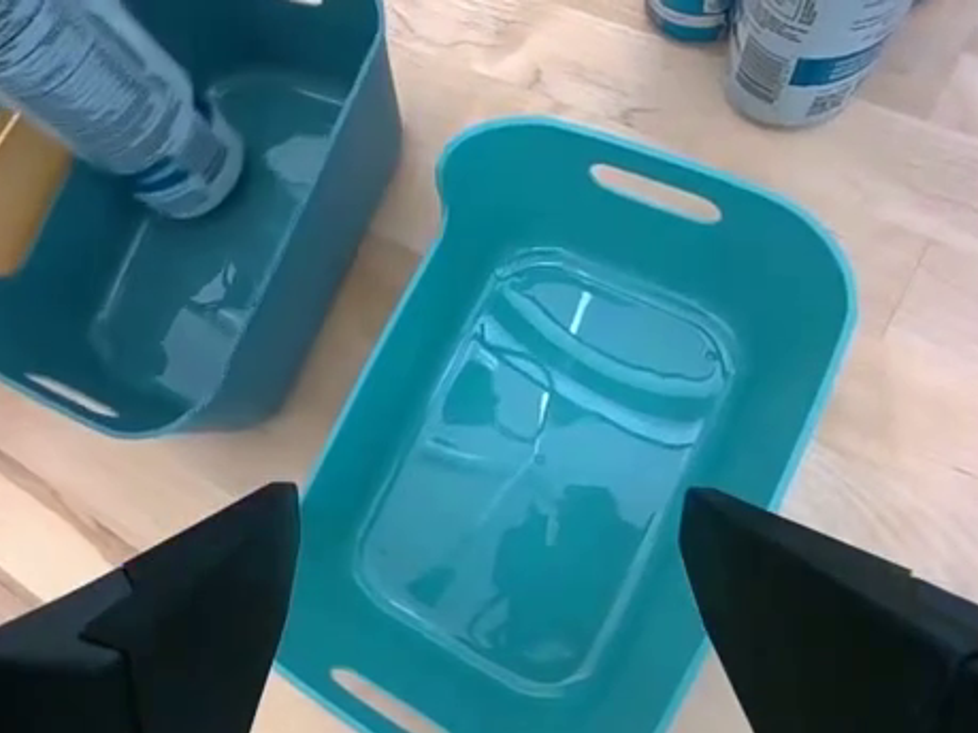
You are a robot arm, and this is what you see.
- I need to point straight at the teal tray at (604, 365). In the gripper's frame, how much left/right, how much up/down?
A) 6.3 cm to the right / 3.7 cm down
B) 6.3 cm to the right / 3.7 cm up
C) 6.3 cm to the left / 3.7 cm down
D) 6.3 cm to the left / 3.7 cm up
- A)
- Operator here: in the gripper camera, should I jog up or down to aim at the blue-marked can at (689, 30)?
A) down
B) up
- B)
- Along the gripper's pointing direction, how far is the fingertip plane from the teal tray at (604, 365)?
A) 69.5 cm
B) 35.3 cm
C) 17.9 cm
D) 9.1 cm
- C)
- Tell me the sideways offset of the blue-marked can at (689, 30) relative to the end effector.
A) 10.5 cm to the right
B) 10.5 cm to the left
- A)
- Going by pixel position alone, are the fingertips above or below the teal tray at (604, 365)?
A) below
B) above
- A)
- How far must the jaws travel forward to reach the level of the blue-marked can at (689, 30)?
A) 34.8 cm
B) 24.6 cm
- B)
